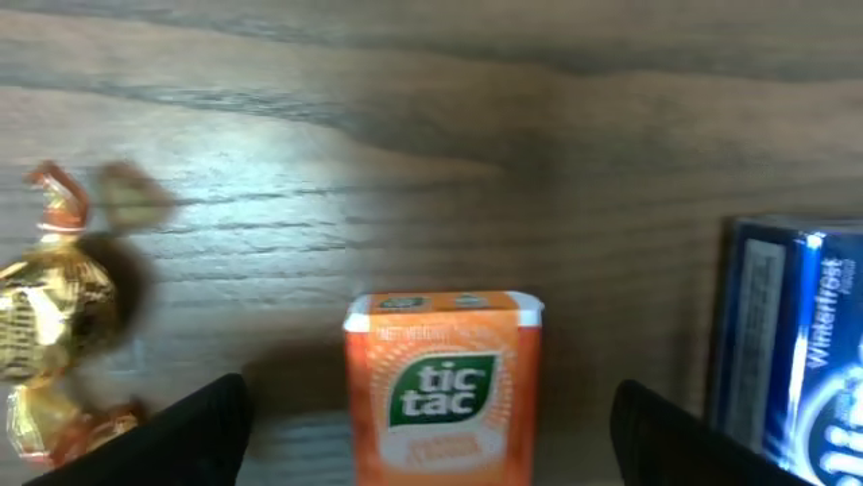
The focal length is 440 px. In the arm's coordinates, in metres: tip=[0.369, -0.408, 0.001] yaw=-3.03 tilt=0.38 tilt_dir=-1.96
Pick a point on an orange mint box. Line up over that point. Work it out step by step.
Orange mint box: at (445, 385)
Spot straight below the gripper: (423, 406)
Offset right in the image ~ 0.003 m
Offset up in the image ~ 0.010 m
Image right, in the arm's axes = (cos(yaw), sin(yaw)) = (cos(-3.03), sin(-3.03)) = (-0.994, -0.111)
Image up, in the arm's axes = (-sin(yaw), cos(yaw)) = (0.111, -0.994)
Move = offset right * image right + offset up * image up = 0.003 * (-0.994, -0.111) + 0.010 * (0.111, -0.994) = (-0.002, -0.010) m
Goal = tip + move = (0.369, -0.408) + (-0.002, -0.010) = (0.367, -0.418) m
Distance to move = sqrt((-0.002)**2 + (-0.010)**2) = 0.010 m
Lined up before moving (within 0.02 m)? 0.010 < 0.02, so yes
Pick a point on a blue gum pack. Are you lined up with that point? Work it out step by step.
Blue gum pack: at (796, 358)
Spot straight below the gripper: (423, 406)
Offset right in the image ~ 0.069 m
Offset up in the image ~ 0.015 m
Image right, in the arm's axes = (cos(yaw), sin(yaw)) = (cos(-3.03), sin(-3.03)) = (-0.994, -0.111)
Image up, in the arm's axes = (-sin(yaw), cos(yaw)) = (0.111, -0.994)
Move = offset right * image right + offset up * image up = 0.069 * (-0.994, -0.111) + 0.015 * (0.111, -0.994) = (-0.067, -0.023) m
Goal = tip + move = (0.369, -0.408) + (-0.067, -0.023) = (0.302, -0.431) m
Distance to move = sqrt((-0.067)**2 + (-0.023)**2) = 0.071 m
Lined up (within 0.02 m)? 0.071 >= 0.02, so no
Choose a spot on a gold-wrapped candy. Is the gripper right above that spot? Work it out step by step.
Gold-wrapped candy: at (50, 336)
Spot straight below the gripper: (423, 406)
Offset right in the image ~ -0.071 m
Offset up in the image ~ 0.020 m
Image right, in the arm's axes = (cos(yaw), sin(yaw)) = (cos(-3.03), sin(-3.03)) = (-0.994, -0.111)
Image up, in the arm's axes = (-sin(yaw), cos(yaw)) = (0.111, -0.994)
Move = offset right * image right + offset up * image up = -0.071 * (-0.994, -0.111) + 0.020 * (0.111, -0.994) = (0.073, -0.012) m
Goal = tip + move = (0.369, -0.408) + (0.073, -0.012) = (0.442, -0.420) m
Distance to move = sqrt(0.073**2 + (-0.012)**2) = 0.074 m
Lined up (within 0.02 m)? 0.074 >= 0.02, so no
